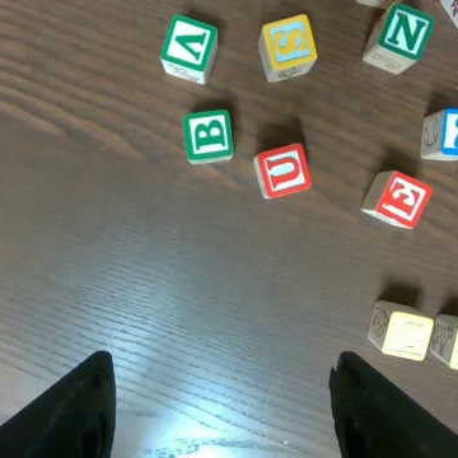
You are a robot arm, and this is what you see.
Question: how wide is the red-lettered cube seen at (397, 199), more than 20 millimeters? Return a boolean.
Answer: true

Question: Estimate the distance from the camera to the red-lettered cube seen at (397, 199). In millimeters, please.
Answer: 271 millimeters

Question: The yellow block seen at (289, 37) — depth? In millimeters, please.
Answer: 263 millimeters

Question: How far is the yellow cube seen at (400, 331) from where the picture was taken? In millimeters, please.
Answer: 278 millimeters

